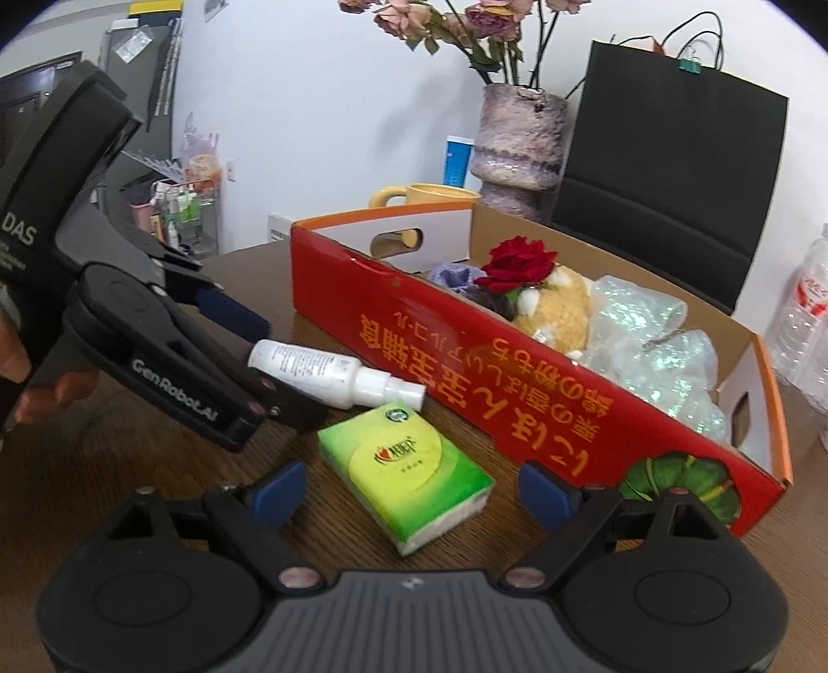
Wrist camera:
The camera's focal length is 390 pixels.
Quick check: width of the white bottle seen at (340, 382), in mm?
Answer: 28
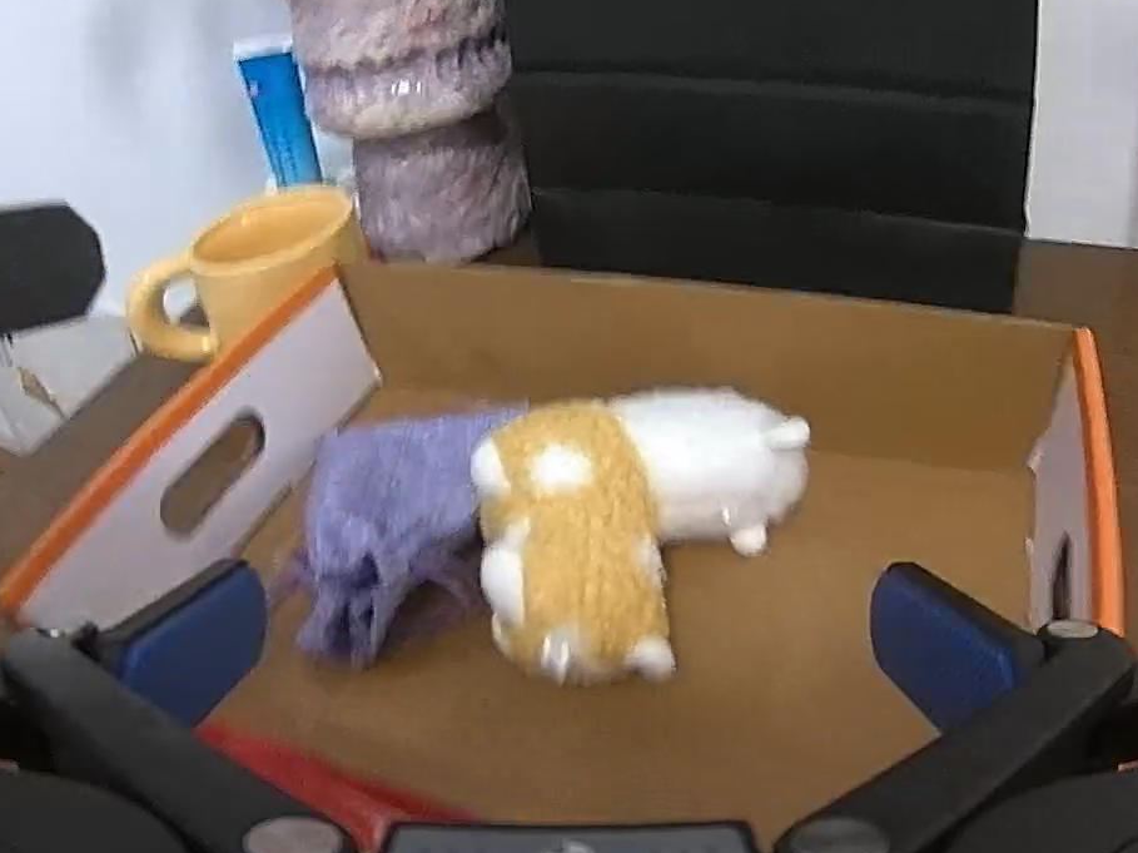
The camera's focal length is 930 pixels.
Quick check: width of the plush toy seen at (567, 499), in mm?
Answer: 56
